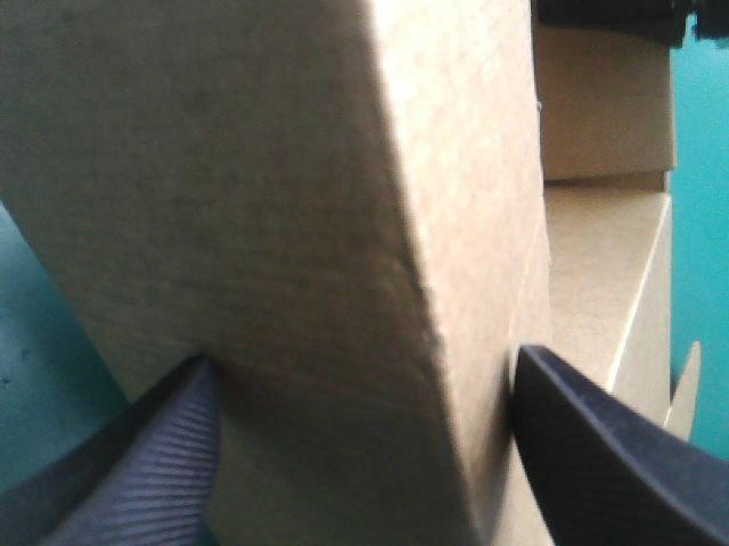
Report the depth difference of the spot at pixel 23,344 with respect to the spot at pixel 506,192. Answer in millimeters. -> The gap is 117 mm.
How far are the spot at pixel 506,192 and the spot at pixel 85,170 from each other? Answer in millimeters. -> It comes to 83 mm.
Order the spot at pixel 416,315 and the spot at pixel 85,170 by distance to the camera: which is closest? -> The spot at pixel 416,315 is in front.
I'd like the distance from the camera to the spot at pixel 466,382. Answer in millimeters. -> Somewhere near 96 mm.
